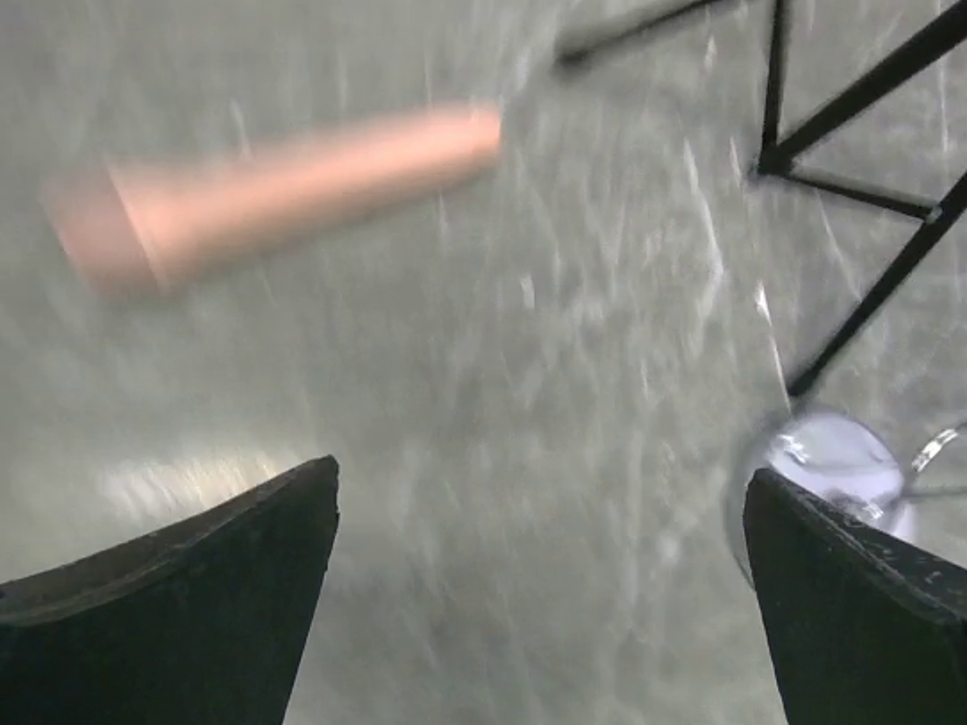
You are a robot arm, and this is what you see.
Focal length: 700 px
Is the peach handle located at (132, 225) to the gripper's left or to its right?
My answer: left.
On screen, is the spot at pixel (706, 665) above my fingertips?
No.
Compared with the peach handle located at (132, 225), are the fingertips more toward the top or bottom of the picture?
The fingertips are nearer the bottom of the picture than the peach handle located at (132, 225).
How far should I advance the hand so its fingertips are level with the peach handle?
Close to 176 millimeters.
